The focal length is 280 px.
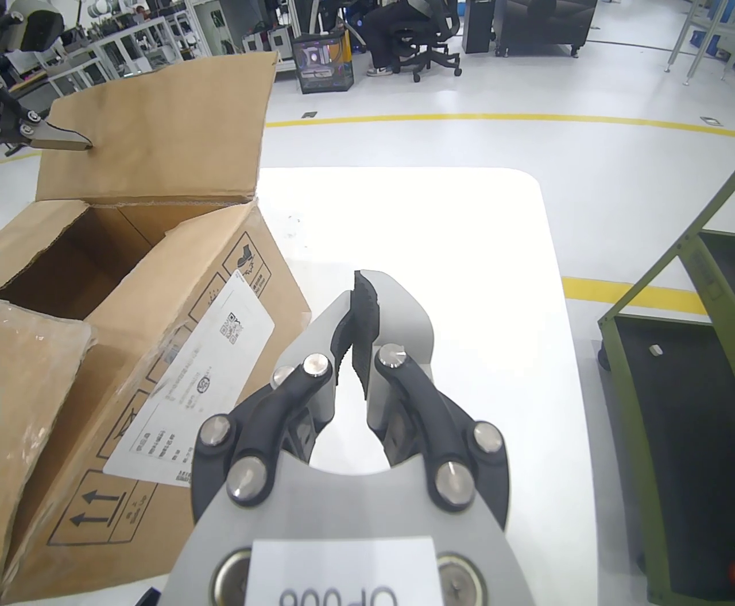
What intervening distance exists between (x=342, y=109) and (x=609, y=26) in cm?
366.2

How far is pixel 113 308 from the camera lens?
6.43 inches

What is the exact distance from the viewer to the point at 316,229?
1.373 ft

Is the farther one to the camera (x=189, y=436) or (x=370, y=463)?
(x=370, y=463)

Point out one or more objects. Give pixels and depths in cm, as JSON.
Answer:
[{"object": "box", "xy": [222, 306], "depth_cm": 18.3}, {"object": "white label", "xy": [195, 379], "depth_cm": 16.8}]

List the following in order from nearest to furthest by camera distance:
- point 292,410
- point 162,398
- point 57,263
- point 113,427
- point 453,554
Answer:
point 453,554 < point 292,410 < point 113,427 < point 162,398 < point 57,263

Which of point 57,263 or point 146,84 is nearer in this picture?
point 146,84

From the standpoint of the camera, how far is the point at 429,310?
0.305 m

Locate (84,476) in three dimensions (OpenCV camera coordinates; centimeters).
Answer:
(-11.9, 8.0, 11.1)

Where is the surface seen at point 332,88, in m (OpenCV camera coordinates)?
(-0.214, -1.857, 2.429)

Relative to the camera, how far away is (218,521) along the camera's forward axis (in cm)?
5.1

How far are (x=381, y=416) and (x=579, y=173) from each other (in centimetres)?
182.9

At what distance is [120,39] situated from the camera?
3.290m

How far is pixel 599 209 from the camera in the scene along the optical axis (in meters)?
1.179

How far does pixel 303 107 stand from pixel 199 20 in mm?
1709

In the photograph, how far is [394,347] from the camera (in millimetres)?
88

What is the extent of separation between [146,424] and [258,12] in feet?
13.308

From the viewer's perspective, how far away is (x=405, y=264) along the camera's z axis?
35.0cm
